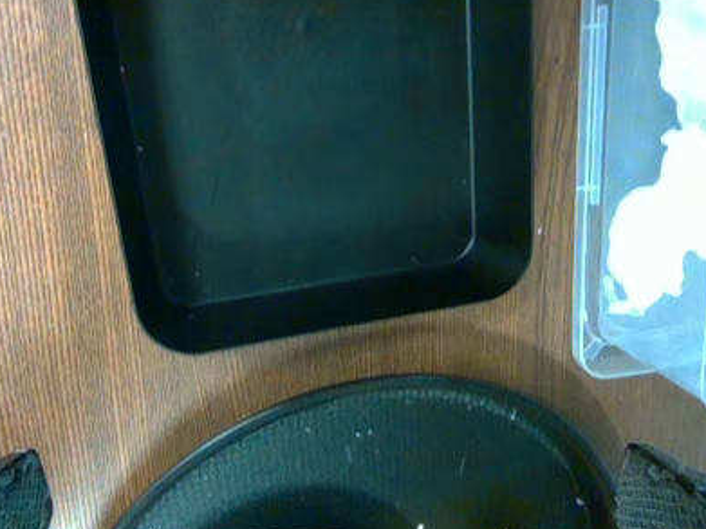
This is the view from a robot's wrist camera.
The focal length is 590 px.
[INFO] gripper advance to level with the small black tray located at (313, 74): 8.7 inches.
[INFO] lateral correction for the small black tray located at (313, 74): Left.
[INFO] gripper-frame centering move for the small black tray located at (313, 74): Left 0.5 inches, up 1.3 inches.
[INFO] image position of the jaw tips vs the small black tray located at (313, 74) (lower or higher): Lower.
